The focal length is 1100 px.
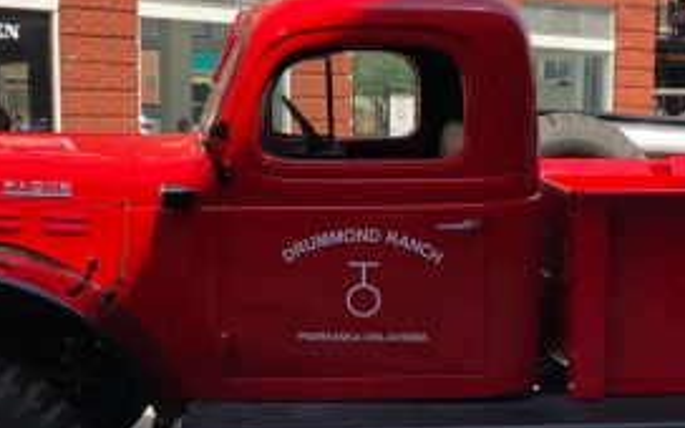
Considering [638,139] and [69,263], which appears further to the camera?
[638,139]

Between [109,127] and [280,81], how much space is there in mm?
13124

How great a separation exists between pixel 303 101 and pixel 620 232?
4.37ft

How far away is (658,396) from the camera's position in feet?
12.9

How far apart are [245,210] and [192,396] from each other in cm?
69

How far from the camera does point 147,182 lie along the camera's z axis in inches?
156

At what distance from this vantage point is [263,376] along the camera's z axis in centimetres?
399

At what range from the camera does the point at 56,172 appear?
405 centimetres

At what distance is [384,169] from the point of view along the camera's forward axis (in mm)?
3926

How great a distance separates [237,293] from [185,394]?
41 cm

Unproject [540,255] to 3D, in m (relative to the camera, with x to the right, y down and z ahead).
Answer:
(0.72, 0.15, 3.98)

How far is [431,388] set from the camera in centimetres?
397

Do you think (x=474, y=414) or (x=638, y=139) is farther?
(x=638, y=139)

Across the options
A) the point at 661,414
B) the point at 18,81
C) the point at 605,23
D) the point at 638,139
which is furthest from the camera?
the point at 605,23

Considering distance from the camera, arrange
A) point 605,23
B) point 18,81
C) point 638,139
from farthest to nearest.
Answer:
point 605,23
point 18,81
point 638,139

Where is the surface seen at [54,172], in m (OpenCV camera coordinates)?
(-1.00, -0.15, 4.05)

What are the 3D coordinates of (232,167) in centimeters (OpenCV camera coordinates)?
(-38, -16, 393)

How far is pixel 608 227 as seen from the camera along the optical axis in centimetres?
378

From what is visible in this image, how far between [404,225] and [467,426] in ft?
2.40

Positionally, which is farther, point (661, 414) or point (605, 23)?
point (605, 23)

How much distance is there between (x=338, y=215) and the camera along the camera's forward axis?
3895mm

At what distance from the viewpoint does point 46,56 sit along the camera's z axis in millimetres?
16146

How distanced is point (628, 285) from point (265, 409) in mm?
1346
